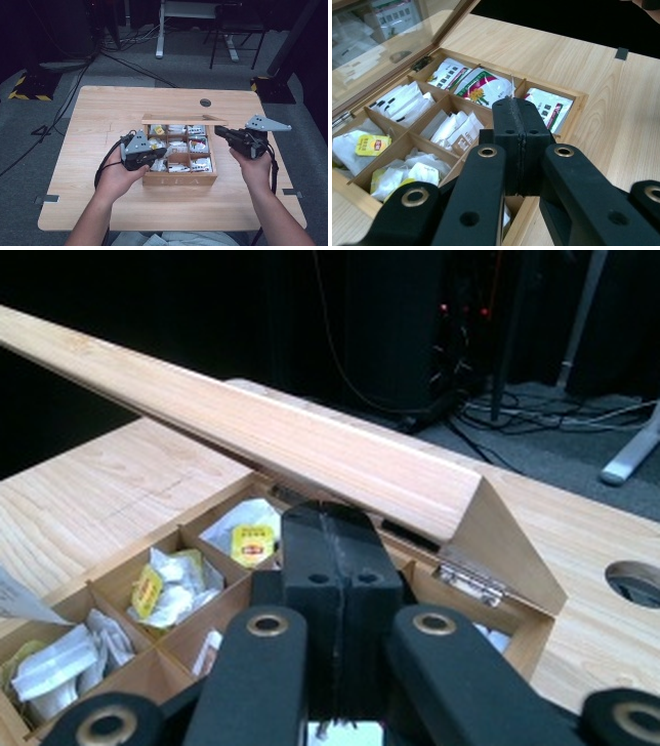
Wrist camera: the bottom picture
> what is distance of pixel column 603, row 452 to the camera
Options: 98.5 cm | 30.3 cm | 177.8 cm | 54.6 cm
177.8 cm
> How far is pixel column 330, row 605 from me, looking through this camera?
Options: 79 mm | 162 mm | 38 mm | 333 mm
79 mm
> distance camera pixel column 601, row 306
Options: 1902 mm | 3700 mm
1902 mm
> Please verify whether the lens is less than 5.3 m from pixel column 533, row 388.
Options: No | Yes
Yes
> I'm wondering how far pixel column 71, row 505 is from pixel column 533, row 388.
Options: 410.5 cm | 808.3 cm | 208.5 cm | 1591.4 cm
208.5 cm
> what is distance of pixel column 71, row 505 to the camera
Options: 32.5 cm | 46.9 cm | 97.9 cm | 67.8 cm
46.9 cm
